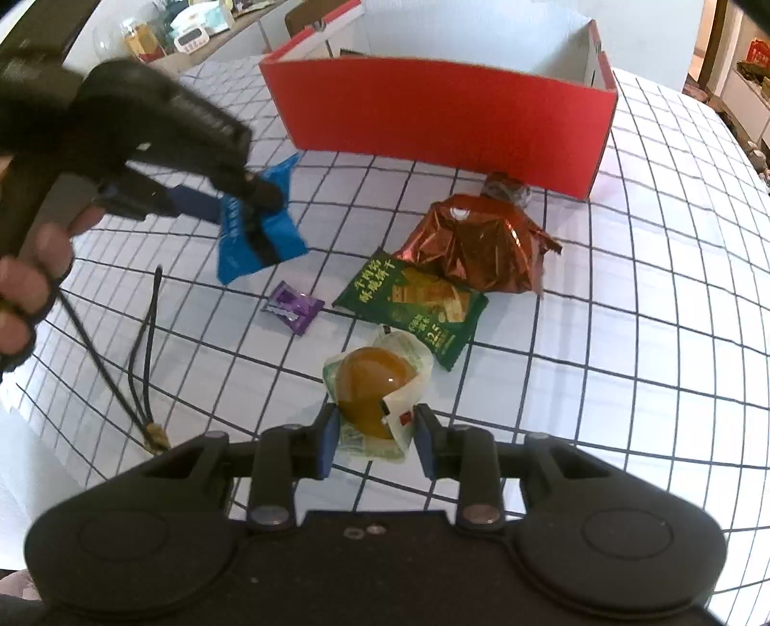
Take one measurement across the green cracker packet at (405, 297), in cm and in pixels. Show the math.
Real size ≈ 8.2 cm
Opposite edges: (359, 271), (471, 335)
Size in the image = √((471 − 359)² + (335 − 271)²) = 129 px
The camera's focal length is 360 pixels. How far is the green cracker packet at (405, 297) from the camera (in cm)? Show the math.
Depth = focal length × real size / size in the image = 360 × 8.2 / 129 = 22.9 cm
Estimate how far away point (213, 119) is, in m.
0.11
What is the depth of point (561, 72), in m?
0.29
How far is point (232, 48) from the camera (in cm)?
59.3
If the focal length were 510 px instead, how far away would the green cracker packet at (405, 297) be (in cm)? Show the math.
Depth = focal length × real size / size in the image = 510 × 8.2 / 129 = 32.4 cm
